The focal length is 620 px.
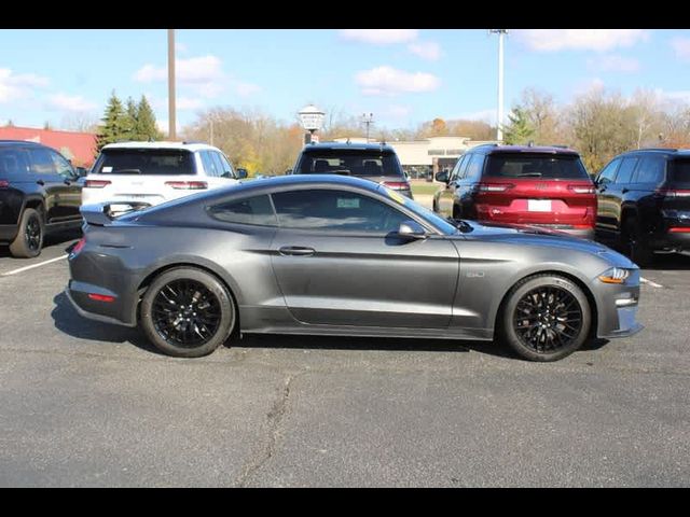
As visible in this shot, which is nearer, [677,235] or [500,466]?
[500,466]

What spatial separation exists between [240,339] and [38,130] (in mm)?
65930

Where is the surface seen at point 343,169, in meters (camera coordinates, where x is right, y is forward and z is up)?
(-0.02, 8.88, 1.27)

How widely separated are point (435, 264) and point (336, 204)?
93 centimetres

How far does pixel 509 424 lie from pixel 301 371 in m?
1.64

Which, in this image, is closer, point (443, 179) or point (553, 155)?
point (553, 155)

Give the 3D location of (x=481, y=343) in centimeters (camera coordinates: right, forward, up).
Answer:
(120, 546, -74)

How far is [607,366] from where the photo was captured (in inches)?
192

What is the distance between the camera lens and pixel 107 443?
3504mm

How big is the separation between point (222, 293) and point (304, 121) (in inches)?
664

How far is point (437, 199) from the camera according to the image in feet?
41.0

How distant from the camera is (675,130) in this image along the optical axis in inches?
1909

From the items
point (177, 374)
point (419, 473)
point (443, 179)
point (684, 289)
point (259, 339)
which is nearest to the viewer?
point (419, 473)

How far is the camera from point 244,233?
496cm

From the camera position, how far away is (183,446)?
137 inches

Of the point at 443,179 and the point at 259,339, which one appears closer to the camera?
the point at 259,339

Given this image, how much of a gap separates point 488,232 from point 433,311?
2.91ft

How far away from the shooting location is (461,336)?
4902mm

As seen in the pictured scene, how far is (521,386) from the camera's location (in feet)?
14.6

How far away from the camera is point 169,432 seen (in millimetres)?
3654

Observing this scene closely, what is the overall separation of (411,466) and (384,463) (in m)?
0.14

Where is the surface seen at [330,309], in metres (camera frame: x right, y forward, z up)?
(-0.11, 4.87, -0.40)

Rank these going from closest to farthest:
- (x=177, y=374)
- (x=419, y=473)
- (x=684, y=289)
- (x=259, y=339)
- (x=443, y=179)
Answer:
1. (x=419, y=473)
2. (x=177, y=374)
3. (x=259, y=339)
4. (x=684, y=289)
5. (x=443, y=179)
